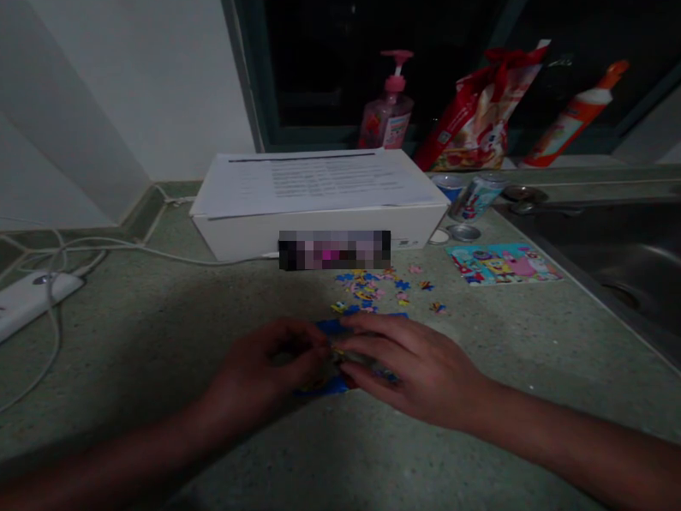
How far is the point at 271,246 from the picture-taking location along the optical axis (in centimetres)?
39.9

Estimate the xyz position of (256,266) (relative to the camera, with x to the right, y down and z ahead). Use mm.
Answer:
(-133, 22, 415)

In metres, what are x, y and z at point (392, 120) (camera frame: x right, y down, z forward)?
(0.095, -0.327, 0.479)

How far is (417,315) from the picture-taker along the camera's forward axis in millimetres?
363

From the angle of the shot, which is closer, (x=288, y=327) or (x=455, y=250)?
(x=288, y=327)

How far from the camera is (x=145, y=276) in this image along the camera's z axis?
39.3 cm

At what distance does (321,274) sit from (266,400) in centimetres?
23.2

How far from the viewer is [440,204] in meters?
0.363

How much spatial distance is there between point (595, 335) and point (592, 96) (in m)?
0.558

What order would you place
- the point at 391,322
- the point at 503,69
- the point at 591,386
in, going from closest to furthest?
the point at 391,322, the point at 591,386, the point at 503,69

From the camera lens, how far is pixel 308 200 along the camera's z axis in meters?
0.355

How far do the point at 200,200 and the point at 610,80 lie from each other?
2.465 feet

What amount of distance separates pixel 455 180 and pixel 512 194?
0.874 ft

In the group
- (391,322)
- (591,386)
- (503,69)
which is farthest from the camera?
(503,69)

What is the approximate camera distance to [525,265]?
0.445 meters

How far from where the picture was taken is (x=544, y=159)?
0.626 meters

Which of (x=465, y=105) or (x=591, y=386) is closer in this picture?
(x=591, y=386)

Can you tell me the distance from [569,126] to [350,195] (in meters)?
0.531

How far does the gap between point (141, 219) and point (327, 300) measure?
0.376m

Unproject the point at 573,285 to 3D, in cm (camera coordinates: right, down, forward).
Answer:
(34.9, 5.9, 42.2)

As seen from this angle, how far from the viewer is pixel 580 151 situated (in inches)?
28.86

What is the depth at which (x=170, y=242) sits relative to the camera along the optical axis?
449 millimetres
